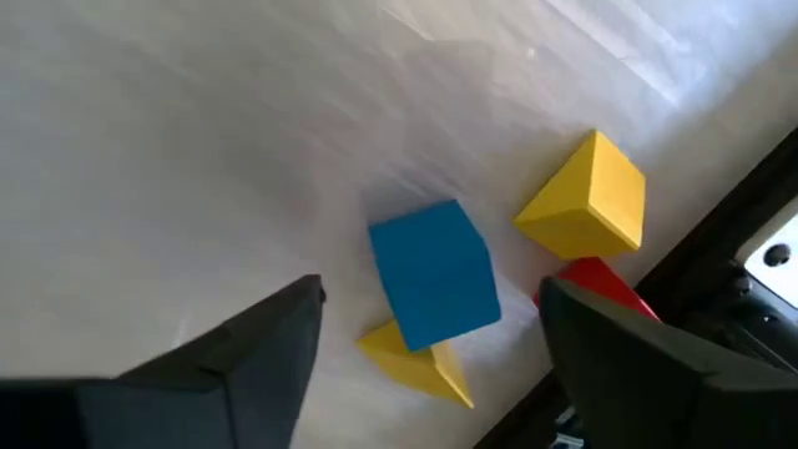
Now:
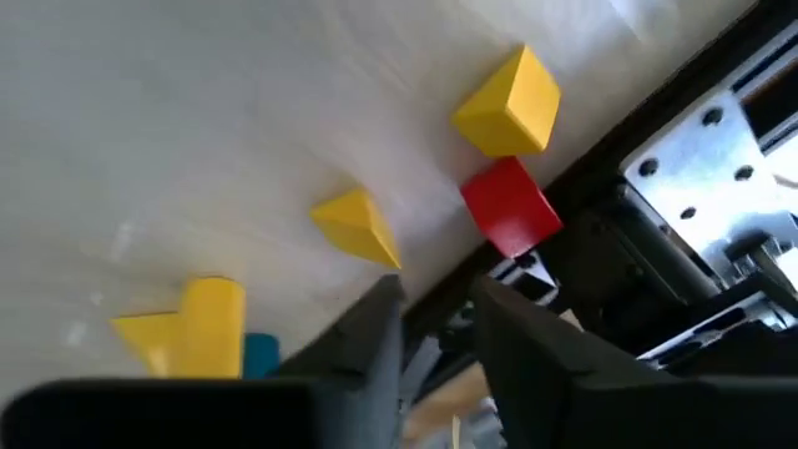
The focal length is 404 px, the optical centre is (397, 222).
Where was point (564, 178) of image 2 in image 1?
[661, 273]
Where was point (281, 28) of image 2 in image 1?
[312, 144]
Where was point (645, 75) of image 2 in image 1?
[746, 145]
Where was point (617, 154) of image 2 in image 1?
[727, 240]
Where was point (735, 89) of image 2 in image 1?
out of view
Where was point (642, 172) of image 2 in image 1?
[769, 261]
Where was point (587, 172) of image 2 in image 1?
[690, 265]
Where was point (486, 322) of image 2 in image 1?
on the gripper
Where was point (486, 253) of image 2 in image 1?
hidden
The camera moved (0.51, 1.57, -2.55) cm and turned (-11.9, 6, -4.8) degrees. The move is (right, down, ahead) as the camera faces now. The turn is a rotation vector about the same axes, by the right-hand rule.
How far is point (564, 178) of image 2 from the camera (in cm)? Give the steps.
Same point in image 1: (661, 273)
Lens distortion: small
Without the rotation = (661, 273) rotated by (11.9, -6, 4.8) degrees = (601, 207)
Parallax in x = 601 - 564 = 37 px
Pixels from centre = 601 - 397 = 204 px
Depth = (focal length * move right - pixels from centre * move ahead) / parallax = (404 * 0.51 - 204 * (-2.55)) / 37 = (206.04 - (-520.2)) / 37 = 726.24 / 37 = 19.6 cm
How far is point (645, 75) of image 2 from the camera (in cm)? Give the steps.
Same point in image 1: (746, 145)
Lens distortion: small
Without the rotation = (746, 145) rotated by (11.9, -6, 4.8) degrees = (702, 91)
Parallax in x = 702 - 645 = 57 px
Pixels from centre = 702 - 397 = 305 px
Depth = (focal length * move right - pixels from centre * move ahead) / parallax = (404 * 0.51 - 305 * (-2.55)) / 57 = (206.04 - (-777.75)) / 57 = 983.79 / 57 = 17.3 cm
